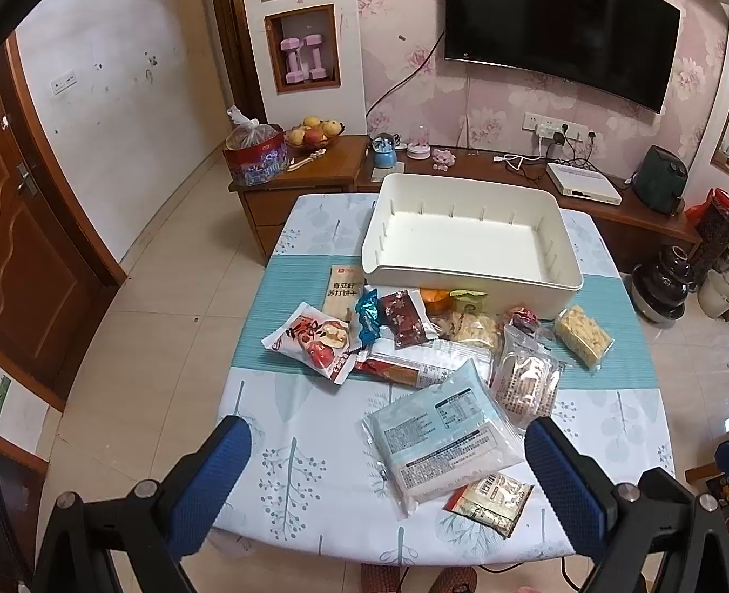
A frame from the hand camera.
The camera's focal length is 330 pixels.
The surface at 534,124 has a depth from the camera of 49.7 inches.
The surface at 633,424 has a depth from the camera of 12.9 inches.
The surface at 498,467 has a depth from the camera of 11.4 inches.
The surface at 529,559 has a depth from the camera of 10.0 inches.
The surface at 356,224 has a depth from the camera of 25.1 inches.
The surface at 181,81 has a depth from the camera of 72.5 inches.
